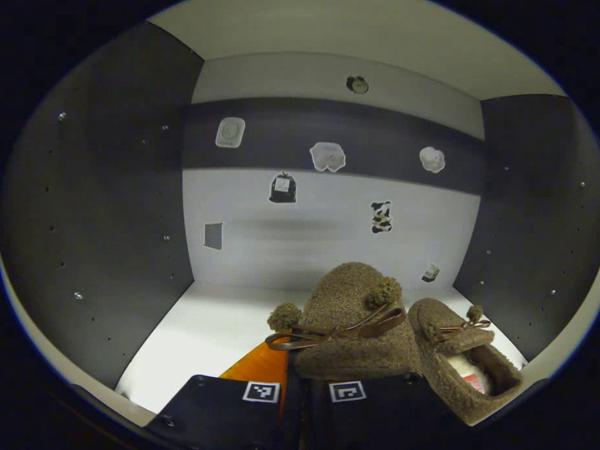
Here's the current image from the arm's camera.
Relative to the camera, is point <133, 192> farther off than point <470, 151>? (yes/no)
No
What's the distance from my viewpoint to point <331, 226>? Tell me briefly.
I'd estimate 309 millimetres.
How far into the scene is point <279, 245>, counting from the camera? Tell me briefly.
About 318 millimetres from the camera.
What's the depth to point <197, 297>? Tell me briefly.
The depth is 268 millimetres.
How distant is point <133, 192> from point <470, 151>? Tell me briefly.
Approximately 499 millimetres.
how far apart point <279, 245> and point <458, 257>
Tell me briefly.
approx 360 millimetres
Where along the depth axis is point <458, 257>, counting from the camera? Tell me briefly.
Point <458, 257> sits about 333 millimetres away.
